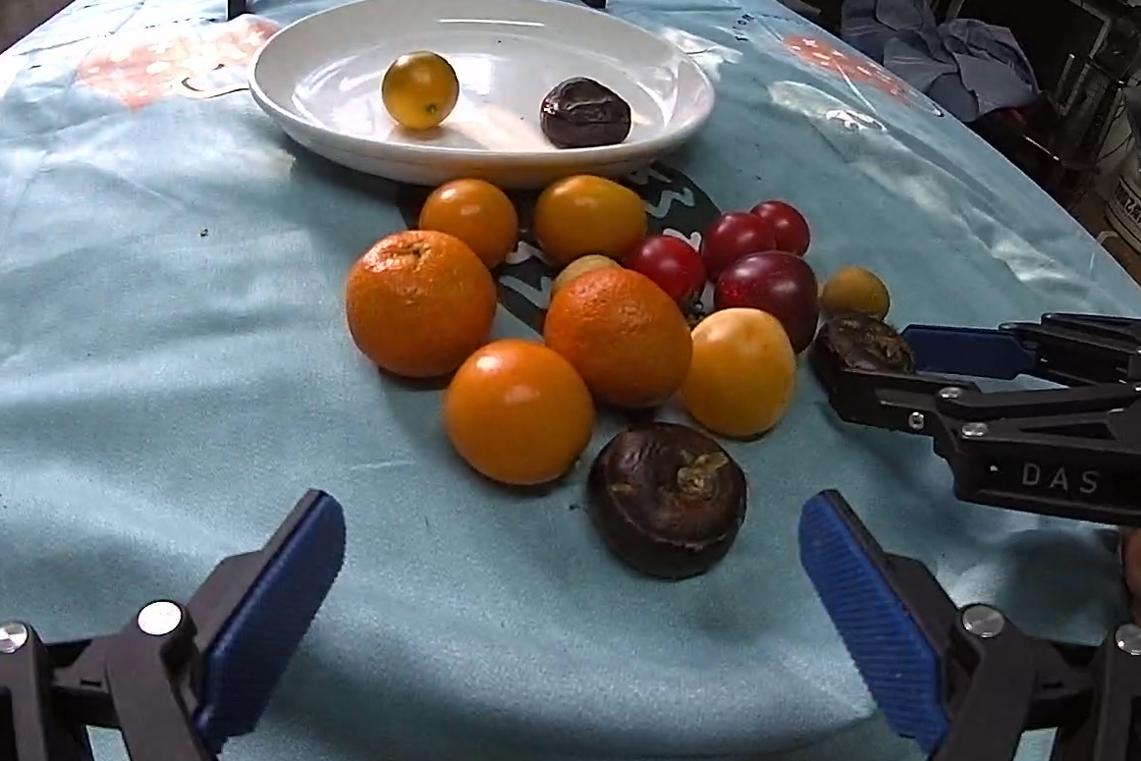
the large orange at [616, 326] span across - 4 centimetres
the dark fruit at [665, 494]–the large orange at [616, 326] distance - 5 centimetres
